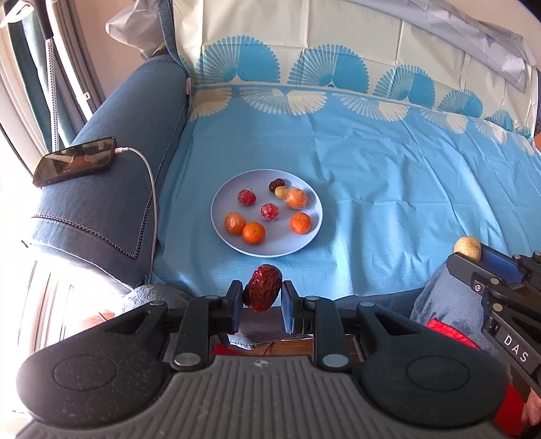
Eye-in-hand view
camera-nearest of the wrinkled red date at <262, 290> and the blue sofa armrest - the wrinkled red date
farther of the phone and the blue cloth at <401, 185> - the blue cloth
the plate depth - 16.7 in
